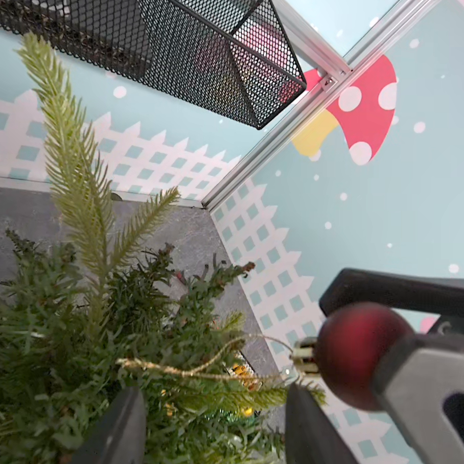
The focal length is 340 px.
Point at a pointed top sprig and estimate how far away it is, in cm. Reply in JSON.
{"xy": [59, 124], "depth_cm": 15.6}
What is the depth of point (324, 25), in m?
0.579
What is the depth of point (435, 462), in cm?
8.0
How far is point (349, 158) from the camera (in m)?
0.693
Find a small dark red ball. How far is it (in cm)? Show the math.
Pixel: (360, 352)
Edge pixels: (339, 398), (378, 304)
Span in pixels = √((378 - 339)² + (398 - 304)²) = 102 px
Real span ≈ 2.6 cm
Depth = focal length · real span / span in pixels = 340 · 2.6 / 102 = 8.7 cm
